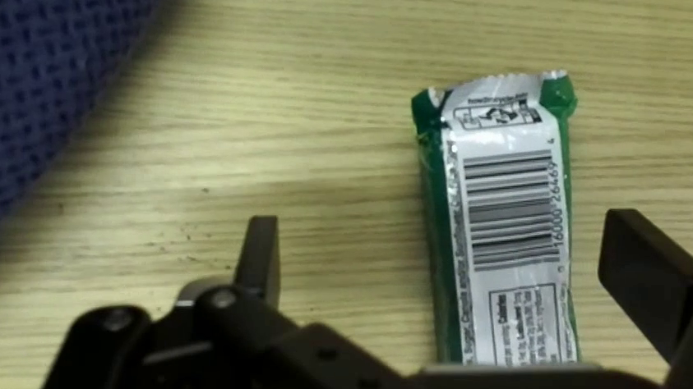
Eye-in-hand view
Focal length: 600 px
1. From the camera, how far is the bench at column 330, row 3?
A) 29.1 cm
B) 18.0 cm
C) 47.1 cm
B) 18.0 cm
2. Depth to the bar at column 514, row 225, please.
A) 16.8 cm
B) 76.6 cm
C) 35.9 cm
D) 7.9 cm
A) 16.8 cm
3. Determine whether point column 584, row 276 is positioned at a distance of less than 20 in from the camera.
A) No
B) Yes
B) Yes
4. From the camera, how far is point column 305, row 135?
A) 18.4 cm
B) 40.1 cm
A) 18.4 cm
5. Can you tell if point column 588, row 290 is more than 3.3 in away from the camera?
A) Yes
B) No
A) Yes
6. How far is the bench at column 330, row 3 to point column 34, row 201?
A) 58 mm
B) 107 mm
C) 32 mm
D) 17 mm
B) 107 mm
